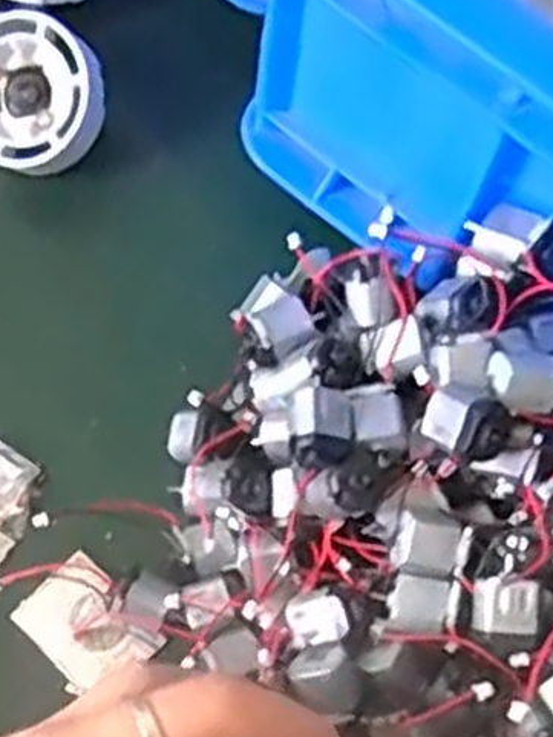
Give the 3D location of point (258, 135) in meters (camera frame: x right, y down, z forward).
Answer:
(-0.008, -0.083, 0.418)

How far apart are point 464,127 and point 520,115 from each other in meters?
0.067

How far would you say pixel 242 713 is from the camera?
0.257m

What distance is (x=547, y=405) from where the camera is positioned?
0.332 m

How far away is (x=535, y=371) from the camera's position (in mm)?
331

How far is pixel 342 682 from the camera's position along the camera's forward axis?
325 mm

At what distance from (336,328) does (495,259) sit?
5.6 cm

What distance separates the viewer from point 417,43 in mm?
331

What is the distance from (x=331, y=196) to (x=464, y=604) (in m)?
0.160

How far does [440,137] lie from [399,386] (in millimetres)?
92

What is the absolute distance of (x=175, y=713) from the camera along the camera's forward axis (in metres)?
0.253

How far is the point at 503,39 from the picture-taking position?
0.309 metres

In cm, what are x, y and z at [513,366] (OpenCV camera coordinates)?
(6.8, 0.1, 33.0)

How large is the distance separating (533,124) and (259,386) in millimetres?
117

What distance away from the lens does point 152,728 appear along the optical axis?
9.87 inches

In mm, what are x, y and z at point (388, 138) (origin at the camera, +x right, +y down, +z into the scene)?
(37, -77, 400)

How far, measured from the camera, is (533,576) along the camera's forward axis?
31.9cm

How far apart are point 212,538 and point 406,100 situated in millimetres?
163
